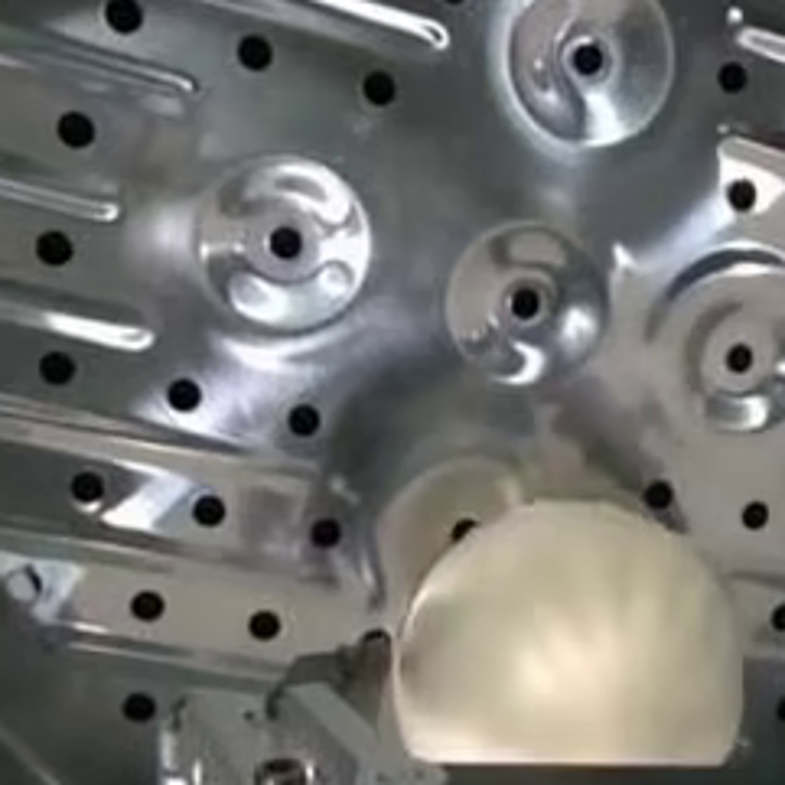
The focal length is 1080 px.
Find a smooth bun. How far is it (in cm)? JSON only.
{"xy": [565, 643], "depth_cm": 23.4}
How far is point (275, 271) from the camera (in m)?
0.217
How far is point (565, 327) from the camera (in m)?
0.232
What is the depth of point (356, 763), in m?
0.152
